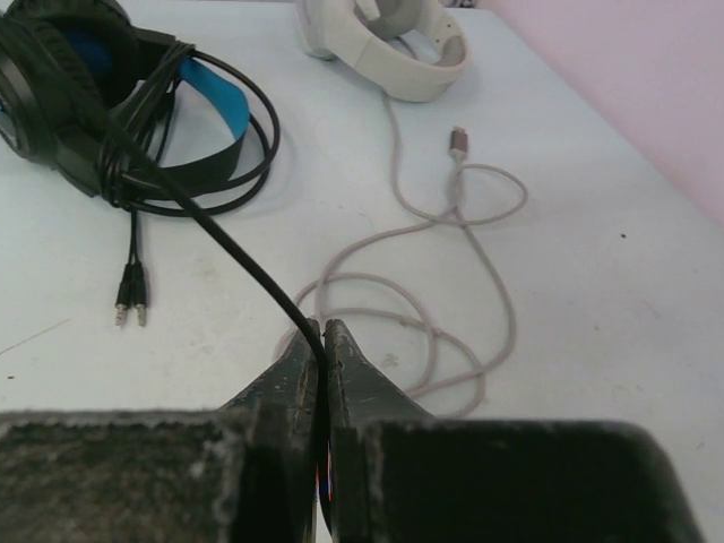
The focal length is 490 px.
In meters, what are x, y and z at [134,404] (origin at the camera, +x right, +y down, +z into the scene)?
(-0.134, 0.078, 0.274)

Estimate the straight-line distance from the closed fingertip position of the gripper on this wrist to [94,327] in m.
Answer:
0.216

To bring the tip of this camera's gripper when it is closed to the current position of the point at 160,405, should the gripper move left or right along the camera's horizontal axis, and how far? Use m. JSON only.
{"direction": "left", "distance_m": 0.107}

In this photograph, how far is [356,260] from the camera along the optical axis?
0.387m

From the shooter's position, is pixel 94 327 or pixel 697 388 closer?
pixel 94 327

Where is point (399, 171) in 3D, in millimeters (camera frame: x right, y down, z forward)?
(35, -95, 468)

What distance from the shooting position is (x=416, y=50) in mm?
620

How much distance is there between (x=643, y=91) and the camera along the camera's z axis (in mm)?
599

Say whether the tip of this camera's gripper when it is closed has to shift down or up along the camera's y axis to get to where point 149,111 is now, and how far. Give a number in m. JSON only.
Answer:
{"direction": "up", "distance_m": 0.135}

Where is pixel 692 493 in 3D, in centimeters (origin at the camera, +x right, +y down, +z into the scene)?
(22.2, 15.0, 34.3)

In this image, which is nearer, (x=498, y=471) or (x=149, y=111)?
(x=498, y=471)

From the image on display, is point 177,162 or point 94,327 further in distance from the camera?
point 177,162

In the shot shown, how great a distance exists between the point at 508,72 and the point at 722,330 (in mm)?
390

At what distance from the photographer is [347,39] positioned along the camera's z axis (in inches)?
19.22

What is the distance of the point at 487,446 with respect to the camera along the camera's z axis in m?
0.033

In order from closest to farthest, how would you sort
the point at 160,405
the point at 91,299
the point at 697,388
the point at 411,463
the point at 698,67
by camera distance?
the point at 411,463 → the point at 160,405 → the point at 91,299 → the point at 697,388 → the point at 698,67

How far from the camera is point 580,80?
66.5 cm

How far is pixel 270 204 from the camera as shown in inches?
15.69

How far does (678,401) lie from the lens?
39.0 centimetres

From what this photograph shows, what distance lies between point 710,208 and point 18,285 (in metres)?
0.662

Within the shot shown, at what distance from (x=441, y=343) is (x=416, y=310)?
31 mm

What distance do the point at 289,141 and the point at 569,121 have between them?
0.361 meters

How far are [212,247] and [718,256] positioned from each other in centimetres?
50.2

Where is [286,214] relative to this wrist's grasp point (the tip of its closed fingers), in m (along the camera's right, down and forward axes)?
(-0.050, -0.065, 0.249)

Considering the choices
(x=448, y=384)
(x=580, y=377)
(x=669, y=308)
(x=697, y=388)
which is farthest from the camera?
(x=669, y=308)

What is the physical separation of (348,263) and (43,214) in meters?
0.228

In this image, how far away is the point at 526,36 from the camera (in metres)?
0.727
